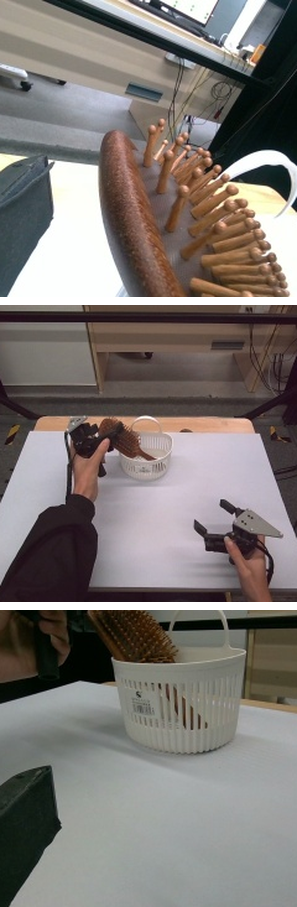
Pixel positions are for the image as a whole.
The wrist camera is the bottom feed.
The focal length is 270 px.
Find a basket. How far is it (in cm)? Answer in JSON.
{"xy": [180, 703], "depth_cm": 27.5}
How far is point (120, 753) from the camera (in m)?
0.325
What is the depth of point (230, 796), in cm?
23.6
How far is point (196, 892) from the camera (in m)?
0.158
